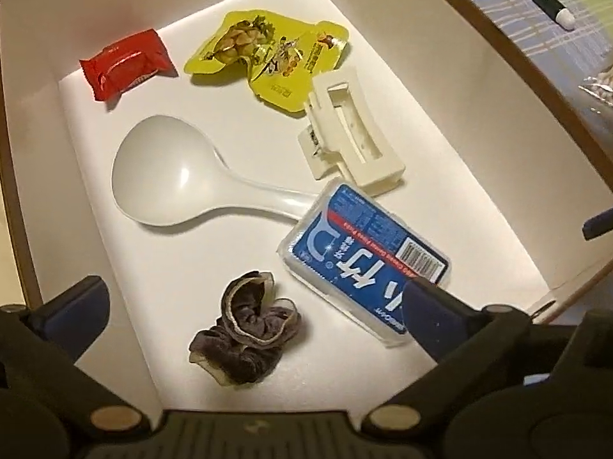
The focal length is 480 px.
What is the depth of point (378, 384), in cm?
25.1
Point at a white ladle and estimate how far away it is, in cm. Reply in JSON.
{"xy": [170, 176], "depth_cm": 31.7}
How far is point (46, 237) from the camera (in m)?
0.229
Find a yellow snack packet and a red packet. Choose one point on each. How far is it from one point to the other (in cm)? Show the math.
Yellow snack packet: at (284, 52), depth ≈ 35.4 cm
Red packet: at (135, 58), depth ≈ 36.3 cm
Gap in the image plane ≈ 11.7 cm
Depth gap = 36.3 - 35.4 = 0.9 cm
Straight-line distance = √(gap in the image plane² + depth gap²) = √(11.7² + 0.9²) = 11.7 cm
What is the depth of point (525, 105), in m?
0.210
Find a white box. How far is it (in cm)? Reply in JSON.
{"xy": [505, 176], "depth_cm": 25.9}
